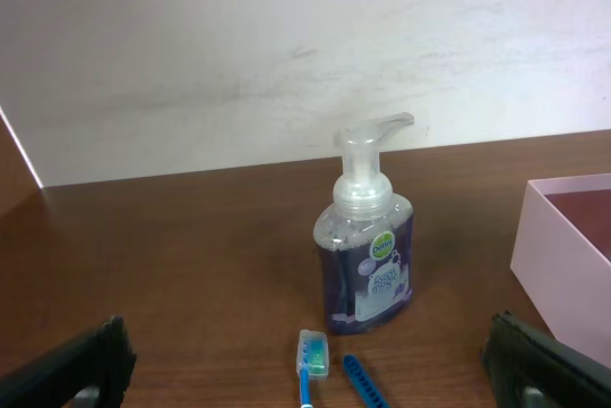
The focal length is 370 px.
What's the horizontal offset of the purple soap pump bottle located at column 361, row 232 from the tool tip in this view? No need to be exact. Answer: From here, 4cm to the right.
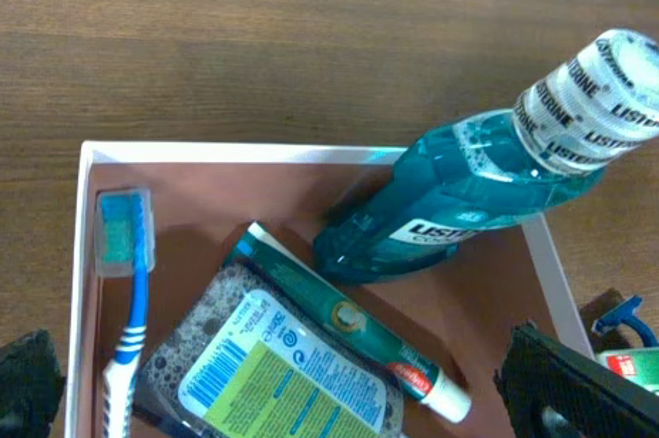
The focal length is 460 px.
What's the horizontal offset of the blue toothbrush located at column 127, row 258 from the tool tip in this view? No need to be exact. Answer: From here, 6cm to the left.
